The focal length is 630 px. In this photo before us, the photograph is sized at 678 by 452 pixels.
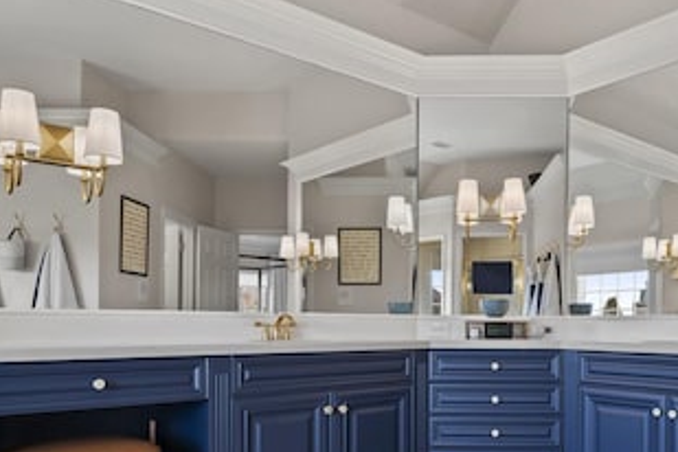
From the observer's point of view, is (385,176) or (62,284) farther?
(385,176)

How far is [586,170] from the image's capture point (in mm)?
3245

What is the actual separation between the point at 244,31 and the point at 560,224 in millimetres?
1812

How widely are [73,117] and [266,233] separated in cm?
87

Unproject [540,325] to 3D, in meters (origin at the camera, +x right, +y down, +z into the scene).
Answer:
(1.11, 0.54, 3.25)

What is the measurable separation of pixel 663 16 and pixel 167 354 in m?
2.68

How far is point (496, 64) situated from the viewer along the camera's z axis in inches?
136

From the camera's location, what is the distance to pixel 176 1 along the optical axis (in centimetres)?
293

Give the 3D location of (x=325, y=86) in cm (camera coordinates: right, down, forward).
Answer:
(-3, -66, 326)

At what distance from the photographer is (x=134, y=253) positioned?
2.67 meters

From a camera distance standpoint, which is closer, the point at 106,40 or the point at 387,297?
the point at 106,40

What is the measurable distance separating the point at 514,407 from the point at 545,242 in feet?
3.18

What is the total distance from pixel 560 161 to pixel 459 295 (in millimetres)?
916

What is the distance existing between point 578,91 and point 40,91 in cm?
248

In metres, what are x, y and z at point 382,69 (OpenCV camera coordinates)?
(0.26, -0.80, 3.45)

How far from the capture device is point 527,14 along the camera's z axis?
12.5ft

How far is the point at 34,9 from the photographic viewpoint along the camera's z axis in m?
2.63

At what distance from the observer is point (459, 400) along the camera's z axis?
2835mm

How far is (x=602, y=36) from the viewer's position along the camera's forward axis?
3.39 metres

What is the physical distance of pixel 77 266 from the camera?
2.54 m
